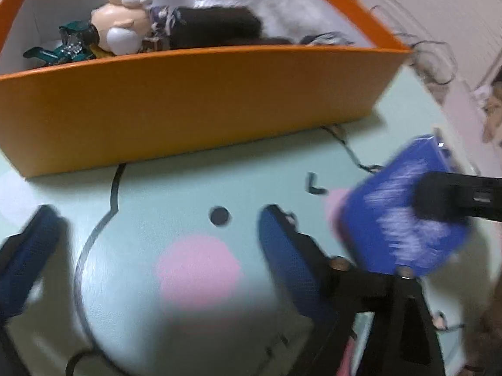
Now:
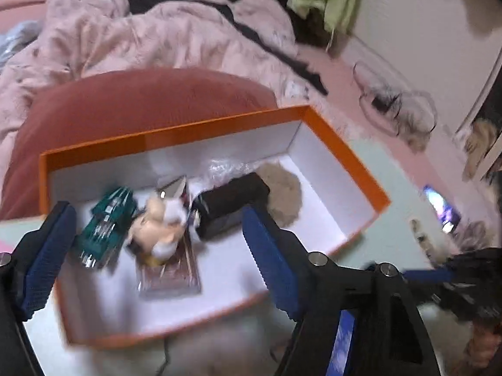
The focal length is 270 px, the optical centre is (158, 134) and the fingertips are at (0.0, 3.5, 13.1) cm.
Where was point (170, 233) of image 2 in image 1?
[129, 16]
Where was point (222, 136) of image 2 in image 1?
out of view
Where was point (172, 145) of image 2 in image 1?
out of view
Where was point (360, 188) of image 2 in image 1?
[366, 36]
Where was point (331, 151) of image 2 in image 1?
[335, 8]
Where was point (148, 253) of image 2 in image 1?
[104, 40]
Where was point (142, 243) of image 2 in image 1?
[98, 26]
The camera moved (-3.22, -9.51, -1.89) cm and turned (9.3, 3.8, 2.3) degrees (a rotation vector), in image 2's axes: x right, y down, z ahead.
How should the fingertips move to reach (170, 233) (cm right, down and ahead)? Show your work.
Match in image 1: (129, 16)
Lens distortion: too large to triangulate
Estimated depth ~ 14.5 cm
Right of the camera ~ 0.7 cm
Down from the camera ~ 5.6 cm
Offset = (right, down, depth) - fingertips = (0.7, 5.6, 14.5) - (0.0, 3.5, 13.1) = (0.7, 2.1, 1.4) cm
Between the fingers? no
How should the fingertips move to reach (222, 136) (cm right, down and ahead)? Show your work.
Match in image 1: out of view, so can't triangulate
Estimated depth ~ 20.2 cm
Right of the camera ~ 5.0 cm
Down from the camera ~ 0.2 cm
Offset = (right, down, depth) - fingertips = (5.0, 0.2, 20.2) - (0.0, 3.5, 13.1) = (5.0, -3.3, 7.1) cm
Between the fingers? no
